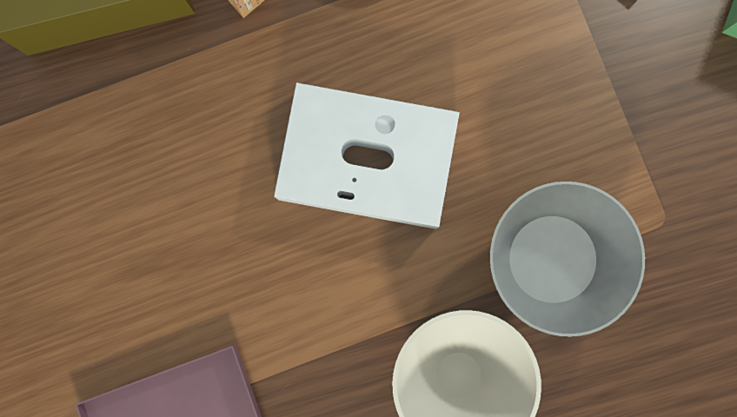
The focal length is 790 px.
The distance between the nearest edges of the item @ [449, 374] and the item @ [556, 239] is 1 centimeter.
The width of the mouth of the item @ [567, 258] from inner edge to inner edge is 13 centimeters.
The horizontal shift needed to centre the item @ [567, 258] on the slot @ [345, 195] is 20 centimeters.
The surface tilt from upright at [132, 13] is 0 degrees.
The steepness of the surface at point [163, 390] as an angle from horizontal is 0 degrees.
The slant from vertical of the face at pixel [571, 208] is 25 degrees.
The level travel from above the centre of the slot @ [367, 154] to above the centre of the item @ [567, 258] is 20 centimeters.
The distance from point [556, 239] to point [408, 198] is 15 centimeters.
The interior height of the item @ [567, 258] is 6 centimeters.
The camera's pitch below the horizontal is 85 degrees.
